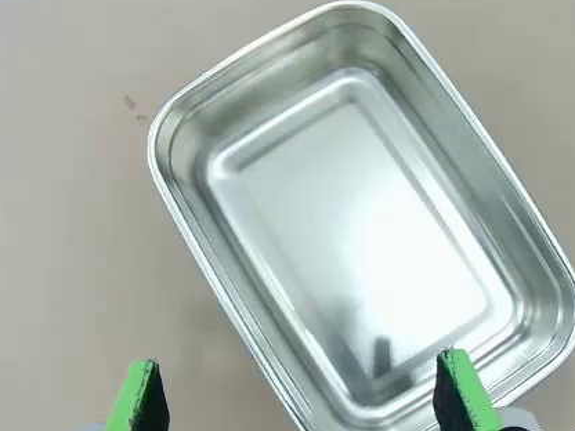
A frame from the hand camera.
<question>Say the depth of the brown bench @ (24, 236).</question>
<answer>27.4 centimetres</answer>
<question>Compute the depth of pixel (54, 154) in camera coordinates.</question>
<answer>27.8 centimetres</answer>
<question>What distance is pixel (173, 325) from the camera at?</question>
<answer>25.4 centimetres</answer>
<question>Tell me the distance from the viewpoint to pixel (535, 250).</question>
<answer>20.9 centimetres</answer>
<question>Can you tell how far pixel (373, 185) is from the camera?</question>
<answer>24.7 centimetres</answer>
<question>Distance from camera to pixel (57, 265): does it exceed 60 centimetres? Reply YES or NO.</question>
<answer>NO</answer>
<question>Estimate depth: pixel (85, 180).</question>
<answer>27.2 centimetres</answer>
